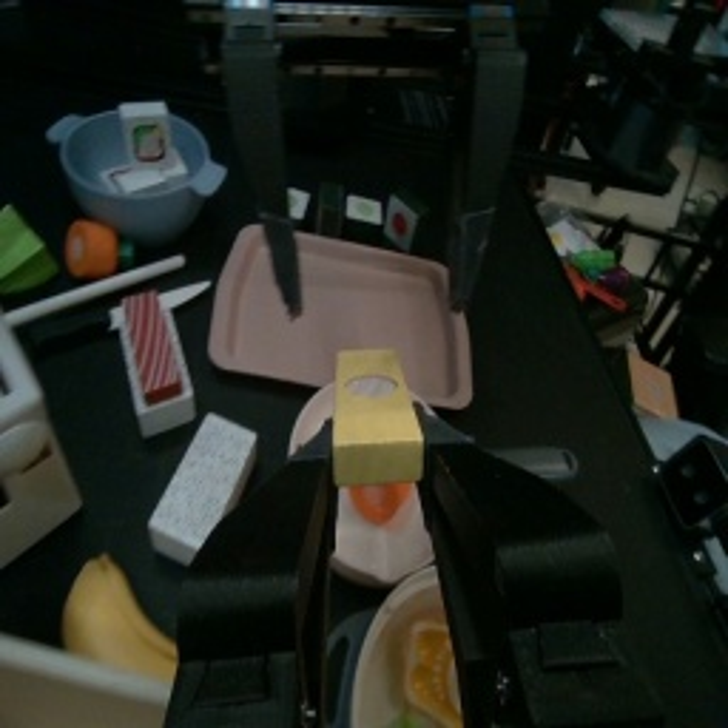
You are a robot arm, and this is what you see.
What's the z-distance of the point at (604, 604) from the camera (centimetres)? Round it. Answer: about 7 centimeters
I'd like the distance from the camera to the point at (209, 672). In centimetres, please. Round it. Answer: about 7 centimeters
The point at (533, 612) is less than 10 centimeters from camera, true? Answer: yes
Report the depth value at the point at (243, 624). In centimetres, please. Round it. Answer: about 7 centimeters
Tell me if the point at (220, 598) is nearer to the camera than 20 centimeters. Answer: yes
